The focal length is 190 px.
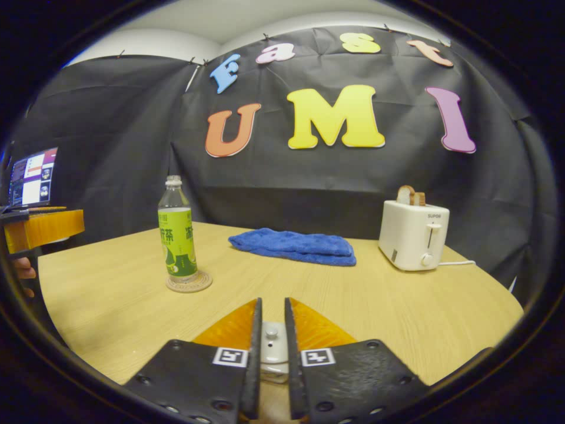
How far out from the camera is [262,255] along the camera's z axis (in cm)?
47.3

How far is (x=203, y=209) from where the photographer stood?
2.851ft

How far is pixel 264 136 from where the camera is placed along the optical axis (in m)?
0.722

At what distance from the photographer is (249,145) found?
0.750 m

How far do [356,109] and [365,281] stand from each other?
0.635m

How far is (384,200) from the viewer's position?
54.8 centimetres

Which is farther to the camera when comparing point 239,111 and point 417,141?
point 239,111

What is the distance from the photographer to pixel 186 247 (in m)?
0.287

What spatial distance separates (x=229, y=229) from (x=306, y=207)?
0.332 meters

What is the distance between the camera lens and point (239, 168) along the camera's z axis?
767 millimetres

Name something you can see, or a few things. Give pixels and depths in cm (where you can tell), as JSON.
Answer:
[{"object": "blue towel", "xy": [292, 246], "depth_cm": 48.9}, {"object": "white toaster", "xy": [414, 234], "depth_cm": 32.6}, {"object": "teapot lid", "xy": [272, 346]}]

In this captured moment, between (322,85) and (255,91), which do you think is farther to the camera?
(255,91)

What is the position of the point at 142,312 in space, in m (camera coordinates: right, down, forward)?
(-0.205, 0.167, 0.175)

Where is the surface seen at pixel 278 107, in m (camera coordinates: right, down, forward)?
(-0.015, -0.513, 0.691)

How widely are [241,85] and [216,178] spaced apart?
0.609 m

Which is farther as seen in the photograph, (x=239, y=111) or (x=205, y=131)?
(x=205, y=131)

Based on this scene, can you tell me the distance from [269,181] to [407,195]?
19.41 inches

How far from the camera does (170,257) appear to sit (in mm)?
275
